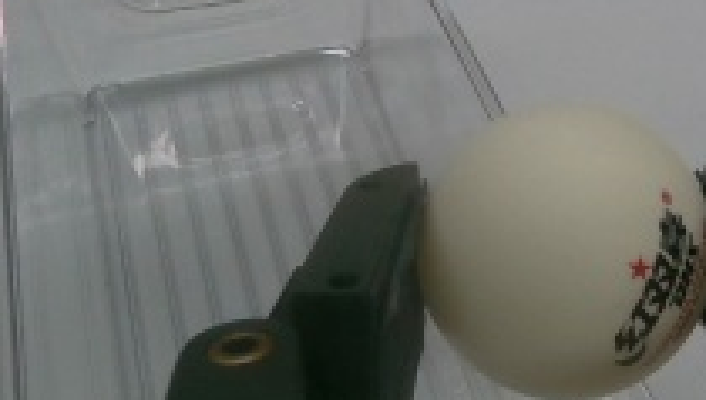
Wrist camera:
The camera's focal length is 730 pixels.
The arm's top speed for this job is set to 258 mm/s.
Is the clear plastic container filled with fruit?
No, it isn't.
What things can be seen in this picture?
A dark gripper, a round item with printed markings, and a clear plastic container on a pale surface.
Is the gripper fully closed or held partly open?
Partly open
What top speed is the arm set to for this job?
The arm's top speed is set to 258 mm/s.
How far is pixel 307,5 from me, looking through this camera (millimetres)?
251 millimetres
distance camera the bin near 196,78
(Unit: millimetres)
263 millimetres
